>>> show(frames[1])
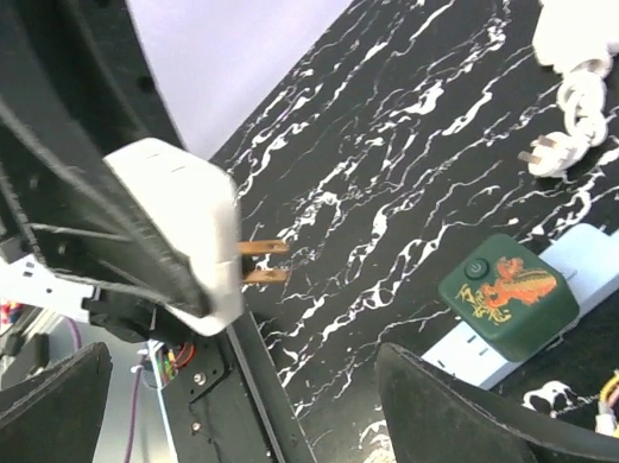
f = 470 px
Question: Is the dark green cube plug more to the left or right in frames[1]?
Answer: right

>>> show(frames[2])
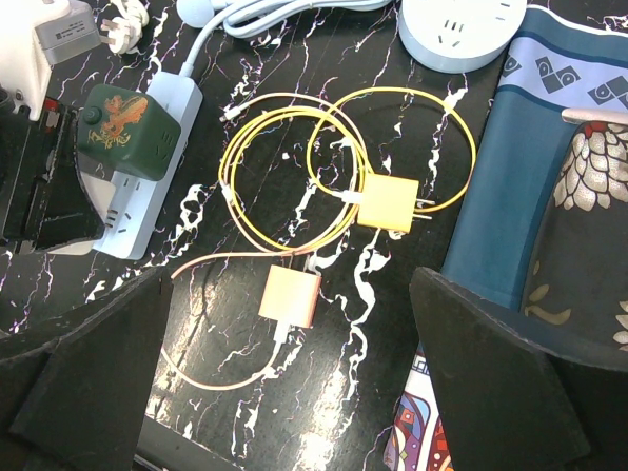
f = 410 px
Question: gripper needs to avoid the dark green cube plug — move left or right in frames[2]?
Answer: right

